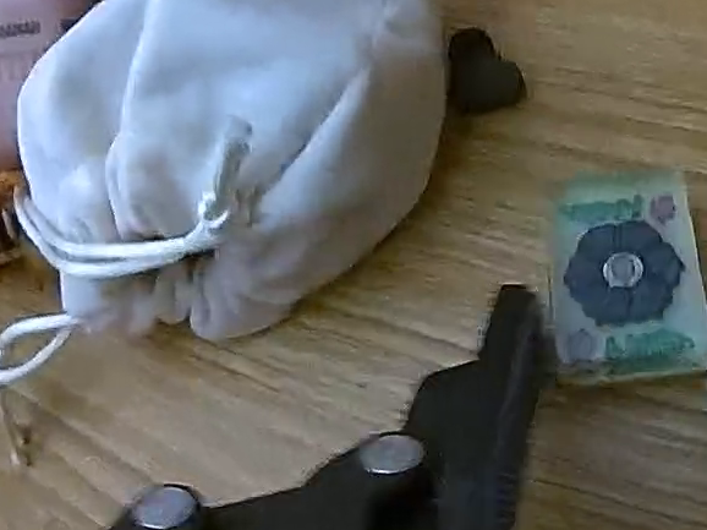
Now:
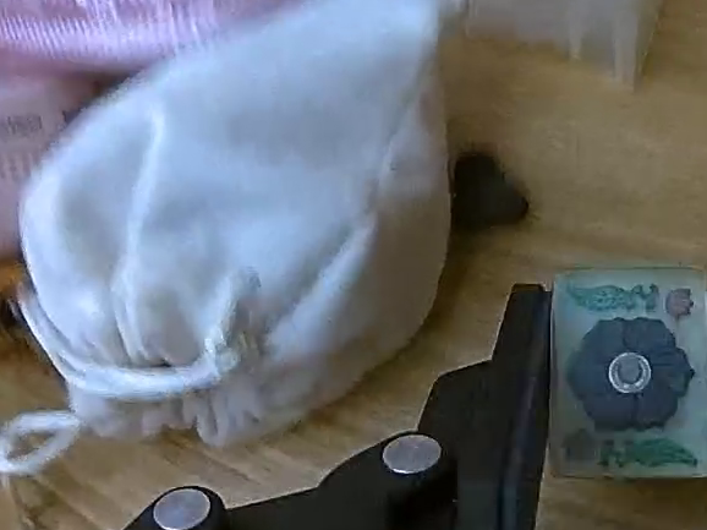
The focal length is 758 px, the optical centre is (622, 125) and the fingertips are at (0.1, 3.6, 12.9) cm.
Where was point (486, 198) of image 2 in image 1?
[480, 81]
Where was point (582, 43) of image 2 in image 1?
out of view
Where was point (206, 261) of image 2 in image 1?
[200, 122]
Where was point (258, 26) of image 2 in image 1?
out of view
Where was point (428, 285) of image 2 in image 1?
[424, 154]
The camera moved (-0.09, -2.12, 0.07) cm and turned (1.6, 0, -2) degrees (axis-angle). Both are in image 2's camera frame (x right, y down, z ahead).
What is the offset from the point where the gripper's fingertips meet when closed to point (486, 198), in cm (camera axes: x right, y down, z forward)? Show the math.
In image 1: (480, 81)
Lens distortion: small
Without the rotation = (480, 81) rotated by (-1.6, 0, 2) degrees = (481, 97)
Parallax in y = 97 - 198 = -101 px
Pixels from centre = 97 - 125 = -28 px
Depth = (focal length * move down - pixels from centre * move ahead) / parallax = (758 * (-2.12) - (-28) * 0.07) / (-101) = (-1606.96 - (-1.96)) / (-101) = -1605 / (-101) = 15.9 cm
Right of the camera = (x - centre x) * depth / focal length = (486 - 622) * 15.9 / 758 = -2.9 cm
Down from the camera = (y - centre y) * depth / focal length = (198 - 125) * 15.9 / 758 = 1.5 cm
From the fingertips = (right, down, depth) - fingertips = (-2.9, 1.5, 15.9) - (0.1, 3.6, 12.9) = (-3.0, -2.1, 3.0) cm
Between the fingers? no
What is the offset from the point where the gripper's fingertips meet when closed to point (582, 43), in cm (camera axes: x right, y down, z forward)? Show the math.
In image 1: out of view, so can't triangulate
Depth ~ 18.3 cm
Right of the camera = (x - centre x) * depth / focal length = (582 - 622) * 18.3 / 758 = -1.0 cm
Down from the camera = (y - centre y) * depth / focal length = (43 - 125) * 18.3 / 758 = -2.0 cm
From the fingertips = (right, down, depth) - fingertips = (-1.0, -2.0, 18.3) - (0.1, 3.6, 12.9) = (-1.1, -5.6, 5.4) cm
Between the fingers? no
